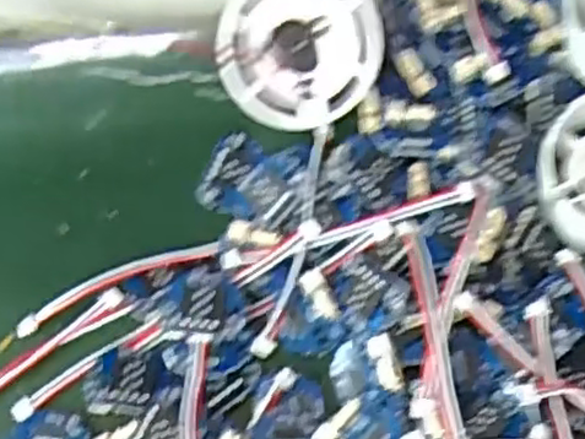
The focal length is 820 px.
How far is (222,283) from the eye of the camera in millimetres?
285

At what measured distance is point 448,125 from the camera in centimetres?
30.3

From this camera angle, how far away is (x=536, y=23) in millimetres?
320

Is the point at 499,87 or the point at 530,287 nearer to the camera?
the point at 530,287

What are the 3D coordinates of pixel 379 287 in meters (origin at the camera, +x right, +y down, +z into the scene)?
(0.029, 0.023, 0.271)

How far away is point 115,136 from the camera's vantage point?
327mm

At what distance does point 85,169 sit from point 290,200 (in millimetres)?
83

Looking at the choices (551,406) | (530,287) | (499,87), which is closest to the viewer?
(551,406)

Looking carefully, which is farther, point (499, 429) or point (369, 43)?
point (369, 43)

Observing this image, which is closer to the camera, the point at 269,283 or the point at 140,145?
the point at 269,283

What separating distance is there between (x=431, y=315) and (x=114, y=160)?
13.8 centimetres

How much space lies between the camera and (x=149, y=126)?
0.33m

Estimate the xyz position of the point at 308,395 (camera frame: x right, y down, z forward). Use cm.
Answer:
(0.5, 5.9, 27.1)

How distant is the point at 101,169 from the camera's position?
32.2 centimetres

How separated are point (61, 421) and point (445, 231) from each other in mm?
144

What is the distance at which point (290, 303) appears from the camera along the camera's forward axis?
283 millimetres

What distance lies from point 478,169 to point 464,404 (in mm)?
80

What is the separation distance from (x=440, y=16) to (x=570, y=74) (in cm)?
5.4

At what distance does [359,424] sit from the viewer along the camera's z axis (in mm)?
260

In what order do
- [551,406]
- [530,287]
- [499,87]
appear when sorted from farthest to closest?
[499,87] → [530,287] → [551,406]

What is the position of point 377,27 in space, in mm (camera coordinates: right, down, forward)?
(30, -67, 297)

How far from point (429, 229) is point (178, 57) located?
0.411ft

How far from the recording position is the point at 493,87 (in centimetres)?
30.2
